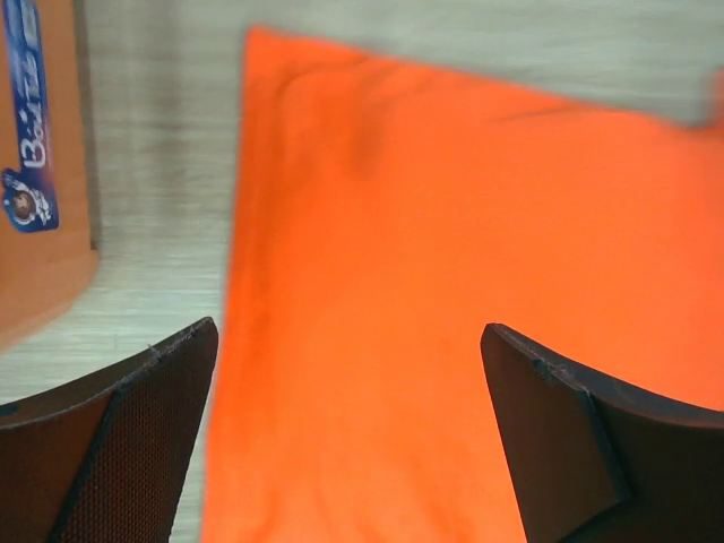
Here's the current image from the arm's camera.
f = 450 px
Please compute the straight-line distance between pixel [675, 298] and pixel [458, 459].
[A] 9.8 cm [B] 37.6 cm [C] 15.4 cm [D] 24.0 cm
[D] 24.0 cm
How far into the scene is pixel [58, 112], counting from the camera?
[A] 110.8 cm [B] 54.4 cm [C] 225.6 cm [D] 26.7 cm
[D] 26.7 cm
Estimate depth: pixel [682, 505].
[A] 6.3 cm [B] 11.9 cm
[A] 6.3 cm
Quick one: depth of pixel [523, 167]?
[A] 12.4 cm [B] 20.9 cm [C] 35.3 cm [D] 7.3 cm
[C] 35.3 cm
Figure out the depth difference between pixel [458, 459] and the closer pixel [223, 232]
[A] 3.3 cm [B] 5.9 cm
[B] 5.9 cm
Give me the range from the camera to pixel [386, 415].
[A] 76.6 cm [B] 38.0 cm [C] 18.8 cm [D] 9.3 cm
[B] 38.0 cm
